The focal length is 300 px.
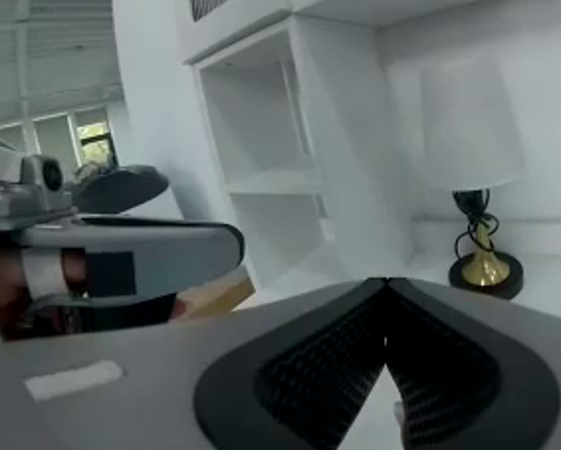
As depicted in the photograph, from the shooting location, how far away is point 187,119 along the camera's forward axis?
115.0cm

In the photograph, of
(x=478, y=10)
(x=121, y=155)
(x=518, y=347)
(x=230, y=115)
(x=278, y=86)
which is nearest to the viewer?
(x=518, y=347)

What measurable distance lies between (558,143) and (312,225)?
596 mm

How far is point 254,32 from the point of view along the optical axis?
401 mm

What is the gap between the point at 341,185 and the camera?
1.437 feet

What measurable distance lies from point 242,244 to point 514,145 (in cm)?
35.2

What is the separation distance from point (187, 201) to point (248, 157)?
858mm

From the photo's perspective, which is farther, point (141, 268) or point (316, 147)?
point (316, 147)

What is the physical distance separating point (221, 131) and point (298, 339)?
0.574 m

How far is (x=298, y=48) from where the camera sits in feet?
1.171

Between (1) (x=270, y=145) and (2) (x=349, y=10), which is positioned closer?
(2) (x=349, y=10)

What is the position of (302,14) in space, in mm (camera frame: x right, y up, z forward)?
(12, 279, 345)

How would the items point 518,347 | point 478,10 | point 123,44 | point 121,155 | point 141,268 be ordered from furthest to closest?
point 121,155 → point 123,44 → point 478,10 → point 141,268 → point 518,347

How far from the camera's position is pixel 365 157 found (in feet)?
1.550

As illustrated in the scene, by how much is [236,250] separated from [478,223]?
0.399m

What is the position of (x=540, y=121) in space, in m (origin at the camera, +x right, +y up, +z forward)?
(0.420, 0.150, 0.344)

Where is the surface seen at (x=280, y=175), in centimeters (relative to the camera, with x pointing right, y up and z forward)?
(-0.2, 9.4, 58.7)

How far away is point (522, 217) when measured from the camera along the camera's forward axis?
0.441 metres

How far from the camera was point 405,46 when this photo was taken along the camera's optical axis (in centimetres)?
45.5

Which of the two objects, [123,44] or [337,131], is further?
[123,44]

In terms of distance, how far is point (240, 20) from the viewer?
39.0 centimetres

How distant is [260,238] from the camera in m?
0.687

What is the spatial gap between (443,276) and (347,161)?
28.9 centimetres
